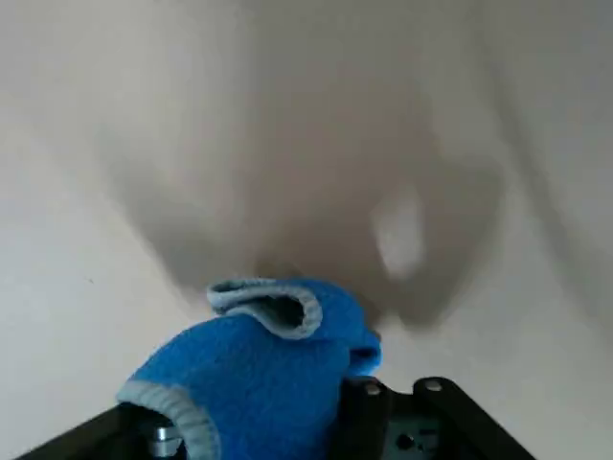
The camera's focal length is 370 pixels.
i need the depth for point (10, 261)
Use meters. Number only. 0.17
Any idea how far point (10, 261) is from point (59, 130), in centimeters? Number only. 7
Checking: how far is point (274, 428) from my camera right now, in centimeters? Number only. 9
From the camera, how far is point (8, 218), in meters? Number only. 0.16
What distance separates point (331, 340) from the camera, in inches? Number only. 5
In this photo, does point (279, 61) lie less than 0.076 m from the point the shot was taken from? No
